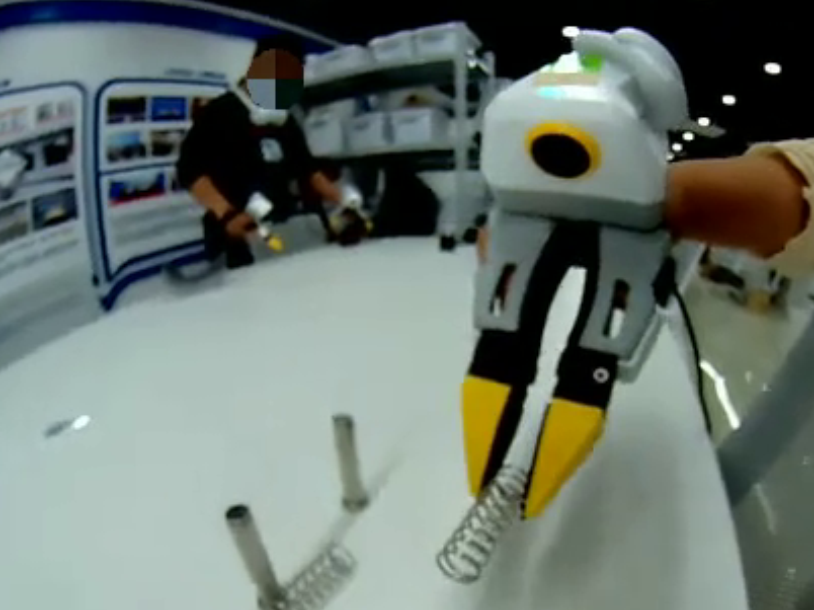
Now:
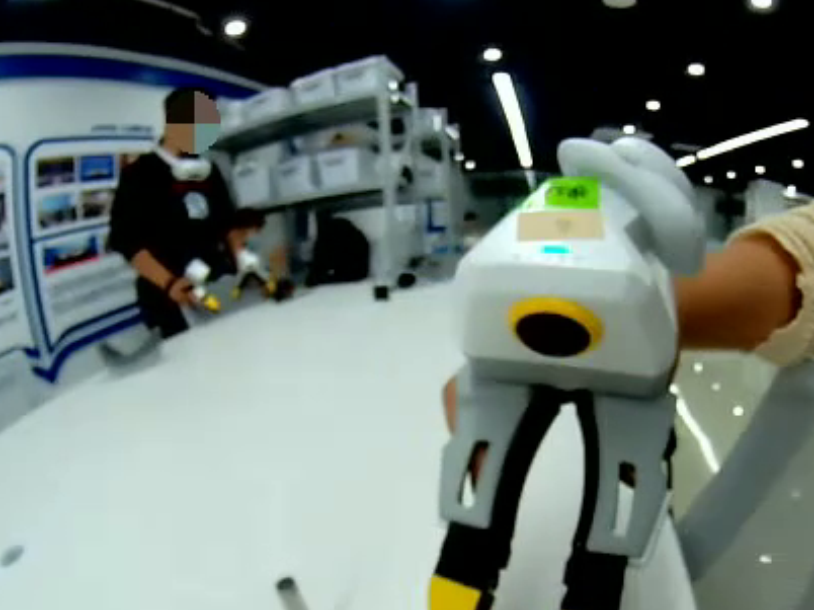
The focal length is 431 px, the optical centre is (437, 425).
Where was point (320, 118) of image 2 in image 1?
[396, 77]
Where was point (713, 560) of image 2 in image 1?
[752, 485]
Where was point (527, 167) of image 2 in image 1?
hidden
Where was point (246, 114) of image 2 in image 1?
[321, 67]
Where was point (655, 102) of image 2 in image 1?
[730, 97]
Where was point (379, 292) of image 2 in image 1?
[445, 243]
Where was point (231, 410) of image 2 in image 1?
[294, 321]
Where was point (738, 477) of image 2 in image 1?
[778, 402]
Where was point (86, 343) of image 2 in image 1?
[146, 274]
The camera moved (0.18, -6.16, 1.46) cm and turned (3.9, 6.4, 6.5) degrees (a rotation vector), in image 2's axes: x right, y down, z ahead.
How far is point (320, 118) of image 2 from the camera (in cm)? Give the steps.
Match in image 1: (396, 77)
Lens distortion: too large to triangulate
Depth ~ 205.4 cm
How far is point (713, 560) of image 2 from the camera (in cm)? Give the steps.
Match in image 1: (752, 485)
Lens distortion: too large to triangulate
Depth ~ 26.0 cm
